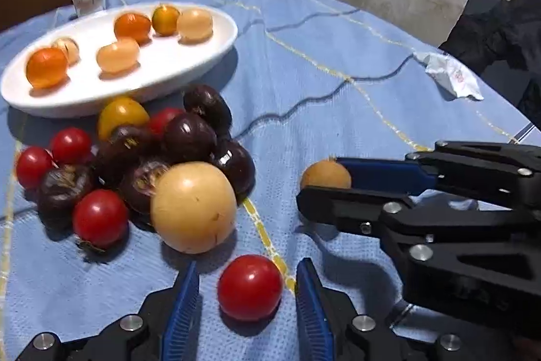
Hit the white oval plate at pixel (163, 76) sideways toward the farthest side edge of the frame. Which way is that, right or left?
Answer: Right.
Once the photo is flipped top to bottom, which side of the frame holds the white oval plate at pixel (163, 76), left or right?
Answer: Left.
